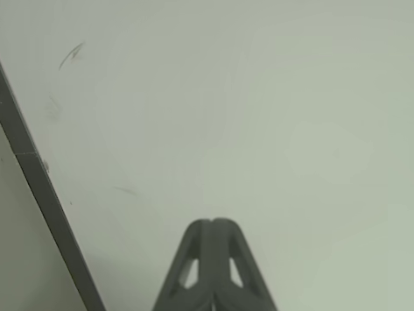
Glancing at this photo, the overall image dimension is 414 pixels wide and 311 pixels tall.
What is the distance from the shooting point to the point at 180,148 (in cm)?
73.9

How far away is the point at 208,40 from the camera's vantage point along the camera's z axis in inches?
25.39

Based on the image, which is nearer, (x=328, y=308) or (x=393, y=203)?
(x=393, y=203)

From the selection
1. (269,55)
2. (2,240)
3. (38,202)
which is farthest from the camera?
(38,202)

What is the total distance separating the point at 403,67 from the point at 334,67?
10.0 cm

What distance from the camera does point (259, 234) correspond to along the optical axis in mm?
803

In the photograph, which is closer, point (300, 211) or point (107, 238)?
point (300, 211)

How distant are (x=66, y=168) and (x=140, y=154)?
5.85 inches

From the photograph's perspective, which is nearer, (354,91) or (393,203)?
(354,91)

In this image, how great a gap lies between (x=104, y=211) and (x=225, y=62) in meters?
0.378

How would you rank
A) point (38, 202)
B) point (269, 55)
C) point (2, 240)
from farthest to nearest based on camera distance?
point (38, 202) > point (2, 240) > point (269, 55)

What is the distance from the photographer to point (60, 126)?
749 millimetres

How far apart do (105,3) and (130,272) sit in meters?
0.541

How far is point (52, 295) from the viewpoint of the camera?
2.784 feet

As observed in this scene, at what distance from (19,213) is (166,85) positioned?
1.188 feet

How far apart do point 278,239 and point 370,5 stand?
1.427ft

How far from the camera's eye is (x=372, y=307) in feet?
2.795

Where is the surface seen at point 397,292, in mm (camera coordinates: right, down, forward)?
(379, 273, 826)

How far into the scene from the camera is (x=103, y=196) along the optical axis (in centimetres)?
81.3

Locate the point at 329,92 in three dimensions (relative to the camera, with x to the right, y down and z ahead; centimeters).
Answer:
(18.9, -9.7, 65.8)

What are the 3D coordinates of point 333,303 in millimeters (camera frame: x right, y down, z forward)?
(262, 305, 863)

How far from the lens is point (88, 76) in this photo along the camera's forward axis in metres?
0.697

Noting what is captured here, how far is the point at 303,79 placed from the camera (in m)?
0.655
